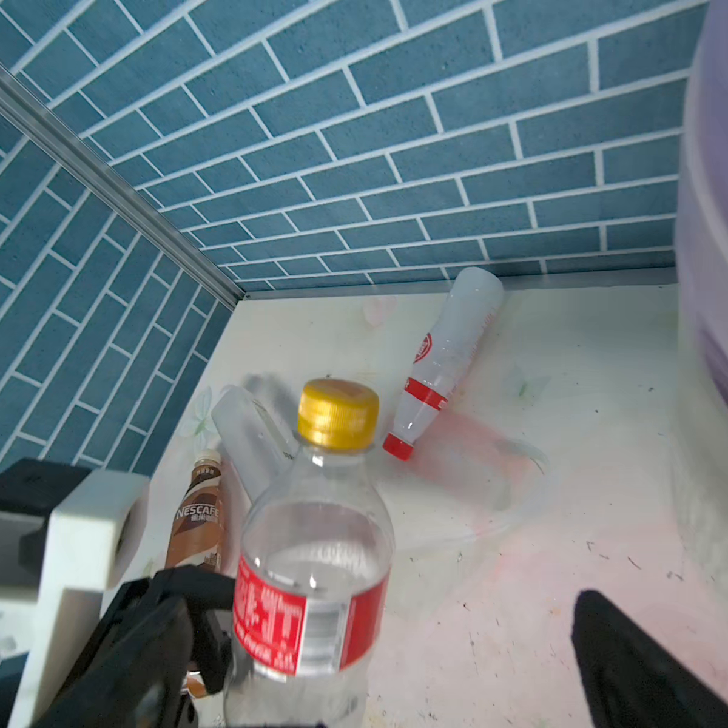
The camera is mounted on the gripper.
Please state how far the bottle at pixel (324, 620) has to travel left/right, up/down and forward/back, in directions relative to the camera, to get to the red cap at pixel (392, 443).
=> Right: 4.0 cm, up: 1.6 cm, forward: 28.4 cm
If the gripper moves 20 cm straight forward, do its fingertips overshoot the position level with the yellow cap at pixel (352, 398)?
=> Yes
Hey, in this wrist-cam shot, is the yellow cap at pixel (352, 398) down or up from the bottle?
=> Up
